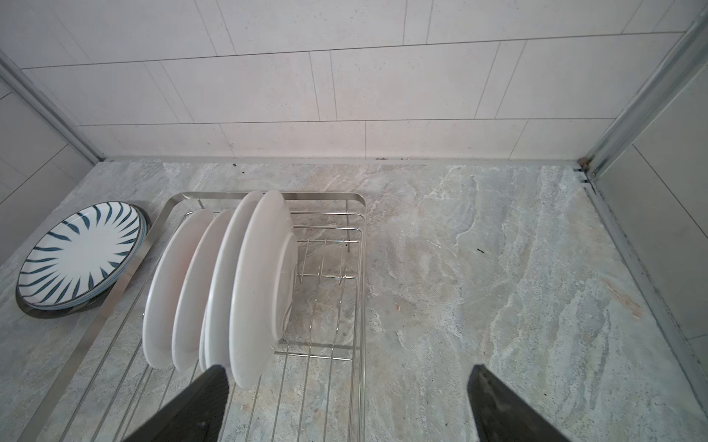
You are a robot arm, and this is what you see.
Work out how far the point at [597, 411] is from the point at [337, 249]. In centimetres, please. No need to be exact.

Approximately 38 cm

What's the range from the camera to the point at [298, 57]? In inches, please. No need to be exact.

Approximately 17 in

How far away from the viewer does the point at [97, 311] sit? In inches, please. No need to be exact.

Approximately 16 in

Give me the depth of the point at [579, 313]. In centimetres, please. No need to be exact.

Approximately 35 cm

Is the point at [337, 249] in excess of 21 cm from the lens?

Yes

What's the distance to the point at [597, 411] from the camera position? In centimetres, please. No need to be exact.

Approximately 29 cm

